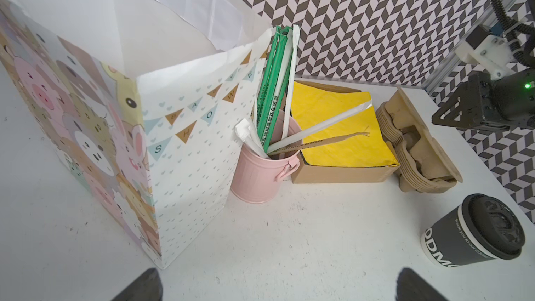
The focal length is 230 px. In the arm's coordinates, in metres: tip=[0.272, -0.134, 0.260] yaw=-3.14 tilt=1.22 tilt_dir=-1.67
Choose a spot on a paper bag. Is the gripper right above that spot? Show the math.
Paper bag: at (188, 148)
Where the gripper would land: below the image
Error right in the image ≈ -0.051 m
Error up in the image ≈ 0.091 m
Image right, in the arm's axes = (cos(yaw), sin(yaw)) = (cos(-3.14), sin(-3.14)) = (-1.000, -0.002)
Image up, in the arm's axes = (-sin(yaw), cos(yaw)) = (0.002, -1.000)
Move = error right × image right + error up × image up = -0.051 × (-1.000, -0.002) + 0.091 × (0.002, -1.000) = (0.051, -0.091) m
Goal = tip + move = (0.272, -0.134) + (0.051, -0.091) = (0.323, -0.225) m
Distance to move = √(0.051² + (-0.091)²) = 0.104 m
Lined up (within 0.02 m)? 0.104 ≥ 0.02, so no
